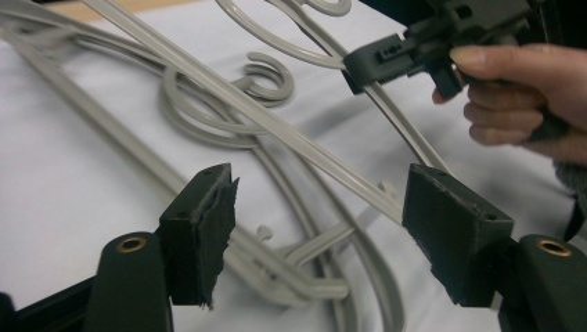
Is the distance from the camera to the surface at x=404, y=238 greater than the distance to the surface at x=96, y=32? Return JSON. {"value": false}
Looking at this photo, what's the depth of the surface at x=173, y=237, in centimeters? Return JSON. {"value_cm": 6.9}
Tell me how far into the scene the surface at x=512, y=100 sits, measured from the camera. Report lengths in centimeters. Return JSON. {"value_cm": 20.4}
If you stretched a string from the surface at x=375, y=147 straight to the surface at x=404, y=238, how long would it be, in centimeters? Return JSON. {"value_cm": 9.6}
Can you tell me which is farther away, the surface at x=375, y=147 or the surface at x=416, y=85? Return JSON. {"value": "surface at x=416, y=85"}
